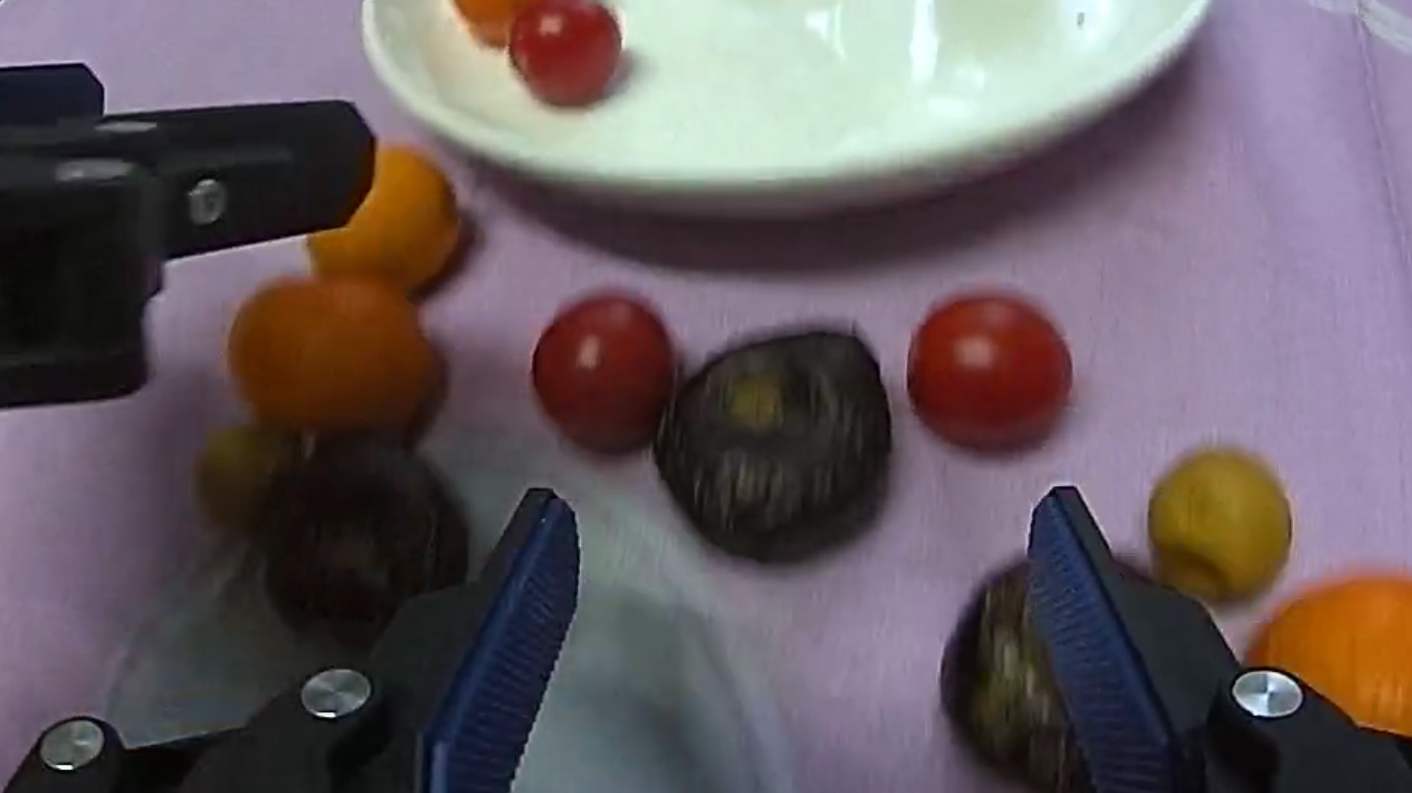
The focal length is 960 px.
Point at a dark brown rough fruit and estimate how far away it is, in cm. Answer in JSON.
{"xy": [780, 437], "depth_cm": 16.5}
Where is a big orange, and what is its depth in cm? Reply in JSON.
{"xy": [1391, 646], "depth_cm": 10.8}
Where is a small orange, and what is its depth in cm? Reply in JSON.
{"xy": [315, 353], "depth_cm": 16.9}
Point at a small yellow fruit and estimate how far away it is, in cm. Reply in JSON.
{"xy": [1219, 521], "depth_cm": 14.5}
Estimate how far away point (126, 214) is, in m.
0.068
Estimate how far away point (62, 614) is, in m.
0.164
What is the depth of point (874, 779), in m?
0.141
